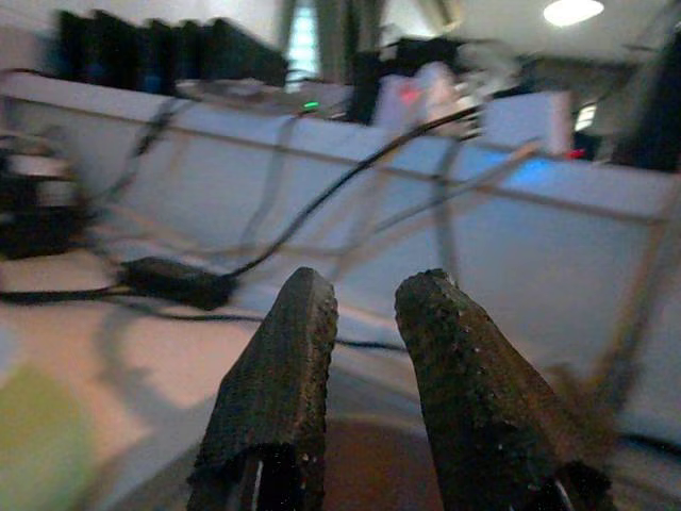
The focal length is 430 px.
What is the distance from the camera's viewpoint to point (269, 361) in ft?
0.229

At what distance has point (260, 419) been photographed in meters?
0.061

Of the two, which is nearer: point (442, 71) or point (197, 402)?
point (197, 402)

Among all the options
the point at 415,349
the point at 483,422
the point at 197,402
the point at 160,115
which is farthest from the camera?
the point at 160,115

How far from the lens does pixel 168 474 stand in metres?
0.259

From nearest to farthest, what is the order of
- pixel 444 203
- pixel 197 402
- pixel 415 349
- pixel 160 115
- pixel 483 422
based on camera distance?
pixel 483 422 → pixel 415 349 → pixel 197 402 → pixel 444 203 → pixel 160 115

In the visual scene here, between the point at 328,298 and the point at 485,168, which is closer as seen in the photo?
the point at 328,298

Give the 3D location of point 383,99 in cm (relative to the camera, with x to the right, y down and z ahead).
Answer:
(4.9, -16.9, 47.3)

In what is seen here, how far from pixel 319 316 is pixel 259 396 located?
0.021 m

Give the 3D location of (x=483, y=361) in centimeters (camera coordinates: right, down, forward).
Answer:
(2.3, 1.8, 6.9)

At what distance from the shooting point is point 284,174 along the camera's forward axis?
47.1 centimetres

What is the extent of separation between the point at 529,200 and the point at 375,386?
8.67 inches

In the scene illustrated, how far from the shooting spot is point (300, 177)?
1.520 feet

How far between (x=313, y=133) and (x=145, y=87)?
32.0cm

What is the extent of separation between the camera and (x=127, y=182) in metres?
0.577

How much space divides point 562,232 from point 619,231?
0.043m

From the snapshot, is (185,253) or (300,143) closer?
(300,143)

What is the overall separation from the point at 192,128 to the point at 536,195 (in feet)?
1.267

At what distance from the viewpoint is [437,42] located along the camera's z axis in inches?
17.28

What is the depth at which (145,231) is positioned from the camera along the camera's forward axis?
0.572 metres

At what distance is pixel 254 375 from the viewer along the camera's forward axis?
6.9cm

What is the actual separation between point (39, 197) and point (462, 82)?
52.7 cm

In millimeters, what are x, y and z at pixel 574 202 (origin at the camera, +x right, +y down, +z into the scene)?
(201, -42, 364)
